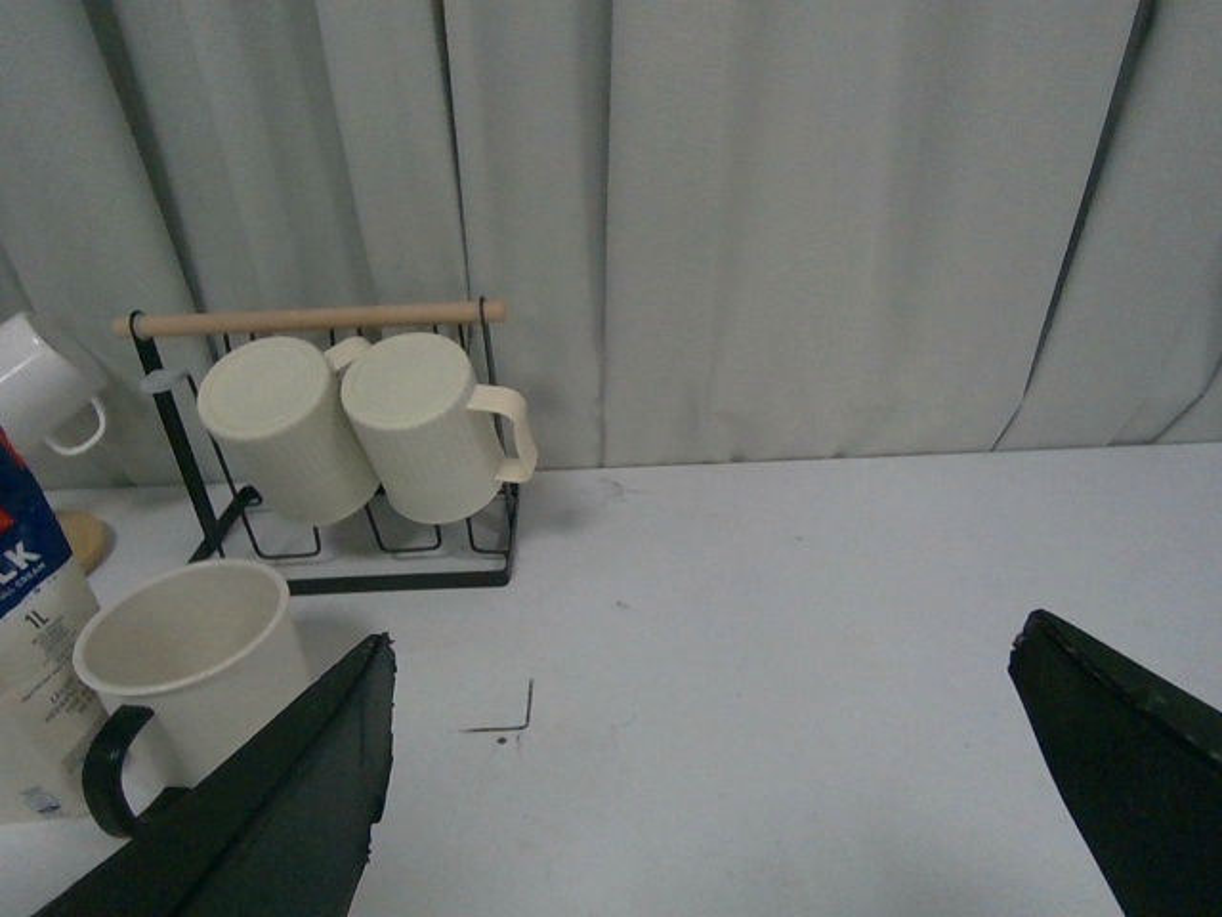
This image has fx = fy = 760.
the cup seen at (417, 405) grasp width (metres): 0.089
